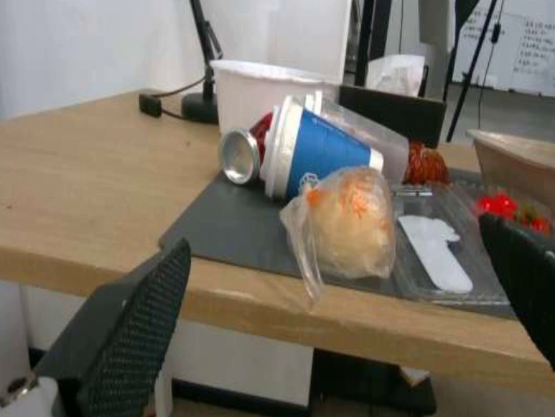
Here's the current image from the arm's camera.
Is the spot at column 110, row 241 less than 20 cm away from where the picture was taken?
No
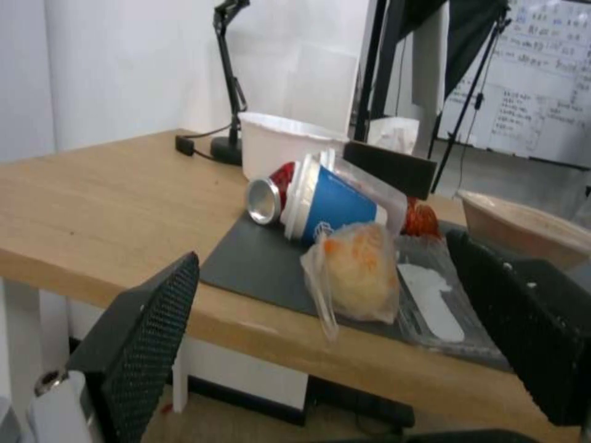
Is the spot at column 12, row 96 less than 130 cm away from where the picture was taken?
Yes
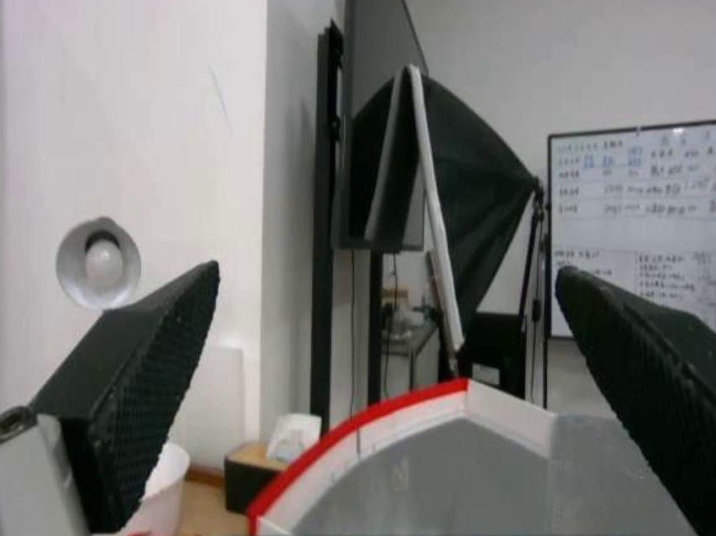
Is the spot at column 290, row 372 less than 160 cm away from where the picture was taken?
Yes
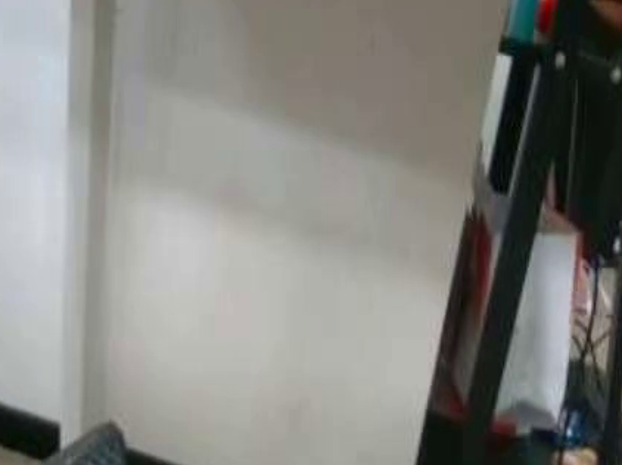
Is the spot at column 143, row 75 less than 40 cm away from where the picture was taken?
No
